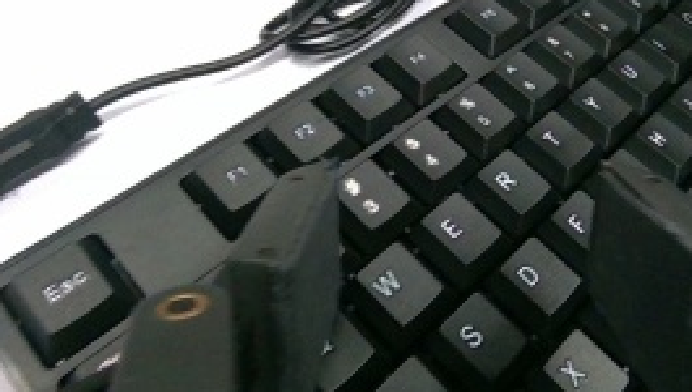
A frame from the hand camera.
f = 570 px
Okay, pixel (677, 111) versus pixel (659, 320): which one's closer to the camera? Answer: pixel (659, 320)
i need the depth for pixel (50, 348) Answer: 10.9 cm
How far from the camera would you say pixel (453, 87) is? Answer: 14.9 cm
camera to pixel (176, 84) distance pls Answer: 16.8 cm
Measure pixel (453, 87) to pixel (379, 168), straight line. Answer: 3.7 cm
is the camera less than 13 cm away from pixel (419, 382) Answer: yes
